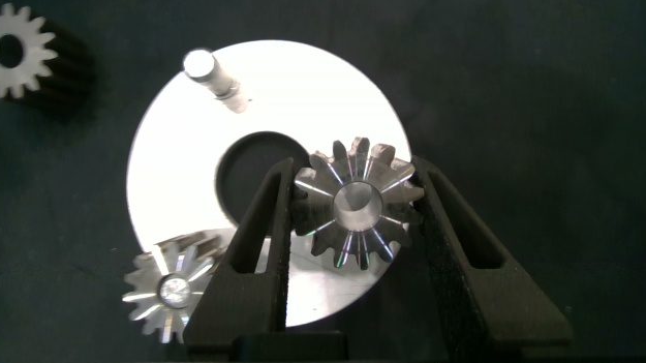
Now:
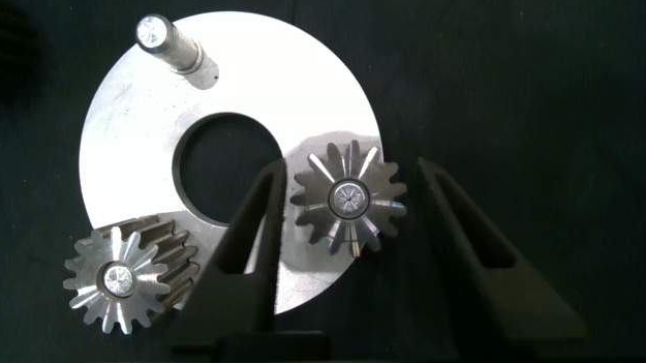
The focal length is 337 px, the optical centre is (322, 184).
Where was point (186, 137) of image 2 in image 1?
[226, 156]
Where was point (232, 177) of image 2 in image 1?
hidden
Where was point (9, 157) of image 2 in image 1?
[63, 173]
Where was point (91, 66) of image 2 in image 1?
[140, 91]
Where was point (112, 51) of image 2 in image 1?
[159, 77]
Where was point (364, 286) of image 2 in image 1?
[391, 302]
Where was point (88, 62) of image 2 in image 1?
[137, 87]
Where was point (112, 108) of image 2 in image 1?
[159, 129]
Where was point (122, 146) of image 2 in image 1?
[167, 164]
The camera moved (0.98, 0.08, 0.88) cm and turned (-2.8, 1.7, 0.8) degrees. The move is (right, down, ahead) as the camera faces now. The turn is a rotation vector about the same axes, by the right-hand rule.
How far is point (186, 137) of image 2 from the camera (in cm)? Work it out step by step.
In image 1: (226, 156)
Lens distortion: small
Corrected for the turn = (226, 156) rotated by (2.8, -1.7, -0.8) degrees = (214, 140)
Disparity in x = 214 - 186 = 28 px
Pixels from centre = 214 - 322 = -108 px
Depth = (focal length * move right - pixels from centre * move ahead) / disparity = (337 * 0.98 - (-108) * 0.88) / 28 = (330.26 - (-95.04)) / 28 = 425.3 / 28 = 15.2 cm
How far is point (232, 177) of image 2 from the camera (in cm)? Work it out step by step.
In image 1: hidden, so can't triangulate
Depth by eye: about 15.2 cm
